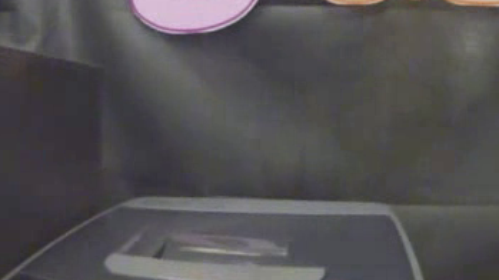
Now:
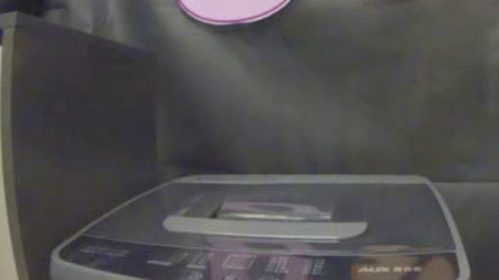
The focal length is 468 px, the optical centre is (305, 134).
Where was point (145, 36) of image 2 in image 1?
[96, 43]
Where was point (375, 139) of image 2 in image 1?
[334, 160]
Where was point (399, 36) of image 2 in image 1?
[364, 51]
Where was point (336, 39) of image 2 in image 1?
[297, 53]
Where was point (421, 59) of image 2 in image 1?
[386, 76]
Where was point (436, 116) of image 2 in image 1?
[400, 137]
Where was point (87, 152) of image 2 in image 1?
[26, 183]
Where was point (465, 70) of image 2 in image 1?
[432, 89]
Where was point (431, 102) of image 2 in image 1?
[394, 122]
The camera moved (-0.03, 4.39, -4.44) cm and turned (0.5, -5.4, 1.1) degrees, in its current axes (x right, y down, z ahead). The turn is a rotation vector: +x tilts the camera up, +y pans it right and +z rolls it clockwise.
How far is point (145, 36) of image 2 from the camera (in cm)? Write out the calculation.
In image 1: (96, 43)
Lens distortion: too large to triangulate
Depth ≈ 87.6 cm
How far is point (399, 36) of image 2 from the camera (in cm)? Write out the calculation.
In image 1: (364, 51)
Lens distortion: too large to triangulate
Depth ≈ 79.0 cm
